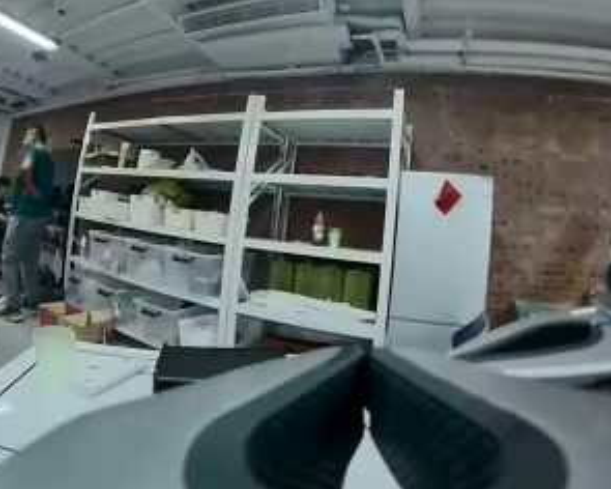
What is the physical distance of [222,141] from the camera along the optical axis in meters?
2.844

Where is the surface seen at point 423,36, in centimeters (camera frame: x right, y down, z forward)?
(98.9, -179.7, 220.0)

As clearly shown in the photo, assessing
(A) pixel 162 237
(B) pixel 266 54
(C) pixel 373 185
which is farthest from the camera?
(A) pixel 162 237

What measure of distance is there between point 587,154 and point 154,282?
3461mm

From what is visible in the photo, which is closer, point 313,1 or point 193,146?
point 313,1

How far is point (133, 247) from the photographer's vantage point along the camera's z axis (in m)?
2.359

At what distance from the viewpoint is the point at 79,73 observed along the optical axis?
3683 mm

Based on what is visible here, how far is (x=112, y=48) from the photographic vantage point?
9.926ft

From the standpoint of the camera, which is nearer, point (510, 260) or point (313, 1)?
point (313, 1)

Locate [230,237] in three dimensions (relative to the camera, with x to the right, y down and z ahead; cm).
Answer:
(-48.5, -4.2, 204.8)

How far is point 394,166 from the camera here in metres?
1.689

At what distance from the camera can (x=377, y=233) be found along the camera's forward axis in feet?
7.659

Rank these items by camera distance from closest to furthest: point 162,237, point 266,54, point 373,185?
point 373,185
point 266,54
point 162,237

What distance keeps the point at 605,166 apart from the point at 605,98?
608 mm

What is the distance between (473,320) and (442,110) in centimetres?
166.7

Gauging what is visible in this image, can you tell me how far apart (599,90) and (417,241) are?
2118 millimetres

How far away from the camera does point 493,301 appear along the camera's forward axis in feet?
6.783

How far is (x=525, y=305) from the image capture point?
5.861 feet

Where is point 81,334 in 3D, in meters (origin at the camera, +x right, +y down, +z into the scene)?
(-1.692, 0.716, 2.182)

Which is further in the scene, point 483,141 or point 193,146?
point 193,146

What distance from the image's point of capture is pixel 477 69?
74.85 inches

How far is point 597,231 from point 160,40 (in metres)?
4.459

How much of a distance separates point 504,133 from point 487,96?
0.345 meters
